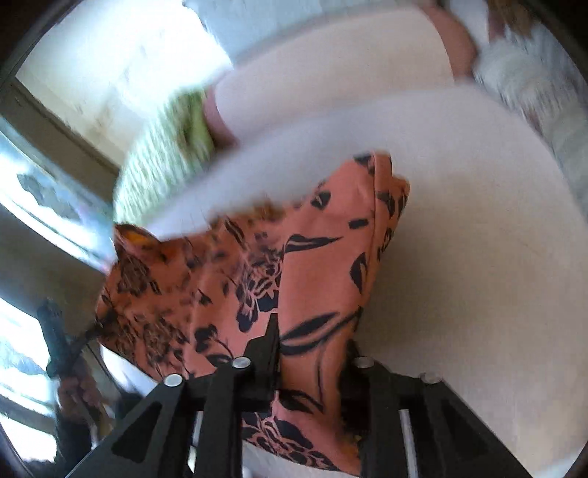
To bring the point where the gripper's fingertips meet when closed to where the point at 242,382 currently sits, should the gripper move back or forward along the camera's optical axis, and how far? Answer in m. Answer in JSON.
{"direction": "back", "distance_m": 0.060}

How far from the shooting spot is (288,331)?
8.9 cm

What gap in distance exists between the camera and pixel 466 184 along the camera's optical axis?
0.763ft

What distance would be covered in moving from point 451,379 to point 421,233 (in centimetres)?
16.7

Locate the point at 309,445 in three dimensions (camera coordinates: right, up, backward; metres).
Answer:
(0.005, -0.075, -0.067)

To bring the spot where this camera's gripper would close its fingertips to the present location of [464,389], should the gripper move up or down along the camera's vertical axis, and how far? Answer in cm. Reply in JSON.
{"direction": "down", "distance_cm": 9.0}

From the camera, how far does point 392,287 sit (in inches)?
8.96

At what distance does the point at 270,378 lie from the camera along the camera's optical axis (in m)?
0.072

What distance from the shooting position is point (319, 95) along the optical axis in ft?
1.557

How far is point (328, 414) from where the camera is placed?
0.067 meters

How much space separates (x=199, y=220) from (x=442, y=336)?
516 mm

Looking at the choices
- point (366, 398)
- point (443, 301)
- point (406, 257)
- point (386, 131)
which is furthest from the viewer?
point (386, 131)

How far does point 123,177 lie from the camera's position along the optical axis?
2.041 ft

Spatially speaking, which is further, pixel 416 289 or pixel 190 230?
pixel 190 230

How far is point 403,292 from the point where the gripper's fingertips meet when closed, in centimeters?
14.2

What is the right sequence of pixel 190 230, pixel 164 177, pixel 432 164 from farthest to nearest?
pixel 164 177 → pixel 190 230 → pixel 432 164

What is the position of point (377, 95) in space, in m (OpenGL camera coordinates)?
(0.201, 0.408, -0.438)

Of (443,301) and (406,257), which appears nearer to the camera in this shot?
(443,301)

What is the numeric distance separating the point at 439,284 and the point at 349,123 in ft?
1.258

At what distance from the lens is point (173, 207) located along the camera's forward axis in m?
0.620

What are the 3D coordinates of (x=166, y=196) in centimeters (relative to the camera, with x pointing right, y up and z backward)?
(-44.1, 20.1, -64.3)

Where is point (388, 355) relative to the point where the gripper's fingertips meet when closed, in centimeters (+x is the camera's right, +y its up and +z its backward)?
(8.9, -6.1, -6.7)

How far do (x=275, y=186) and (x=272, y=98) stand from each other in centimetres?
31.1

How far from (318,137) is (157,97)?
0.896m

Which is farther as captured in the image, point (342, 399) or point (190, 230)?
point (190, 230)

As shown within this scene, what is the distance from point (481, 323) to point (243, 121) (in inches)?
27.79

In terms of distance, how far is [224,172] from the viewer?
22.04 inches
